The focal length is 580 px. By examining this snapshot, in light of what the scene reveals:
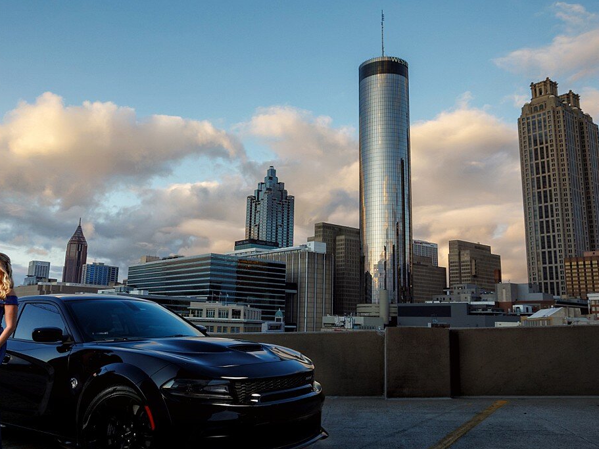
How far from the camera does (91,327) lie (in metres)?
4.86

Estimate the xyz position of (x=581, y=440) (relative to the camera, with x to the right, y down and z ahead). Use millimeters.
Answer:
(2579, 2004, 5873)

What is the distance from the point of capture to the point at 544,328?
31.1 feet

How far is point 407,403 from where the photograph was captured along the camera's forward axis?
8495 mm

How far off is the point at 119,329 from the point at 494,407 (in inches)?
206

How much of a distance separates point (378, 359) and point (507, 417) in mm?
2491

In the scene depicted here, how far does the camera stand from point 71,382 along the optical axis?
4541 millimetres

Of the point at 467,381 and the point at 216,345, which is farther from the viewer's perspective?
the point at 467,381

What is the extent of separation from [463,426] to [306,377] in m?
2.73

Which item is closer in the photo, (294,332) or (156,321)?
(156,321)

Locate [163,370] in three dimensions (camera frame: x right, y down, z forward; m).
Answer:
(-0.99, 1.06, 4.11)

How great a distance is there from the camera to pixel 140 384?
4087 millimetres

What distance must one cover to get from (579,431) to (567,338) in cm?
306

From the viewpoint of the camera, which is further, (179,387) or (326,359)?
(326,359)

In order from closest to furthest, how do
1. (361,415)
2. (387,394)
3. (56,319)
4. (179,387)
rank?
(179,387) → (56,319) → (361,415) → (387,394)

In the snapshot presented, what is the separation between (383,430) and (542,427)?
64.9 inches

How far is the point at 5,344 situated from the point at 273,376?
2.55m

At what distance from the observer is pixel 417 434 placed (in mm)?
6197

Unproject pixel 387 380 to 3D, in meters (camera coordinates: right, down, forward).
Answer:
(1.29, 2.37, 9.12)

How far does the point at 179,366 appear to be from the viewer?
4.11 metres

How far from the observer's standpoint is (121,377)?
4.21 meters

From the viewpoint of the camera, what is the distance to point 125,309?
5300mm

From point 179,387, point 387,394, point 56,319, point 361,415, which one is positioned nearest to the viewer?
point 179,387
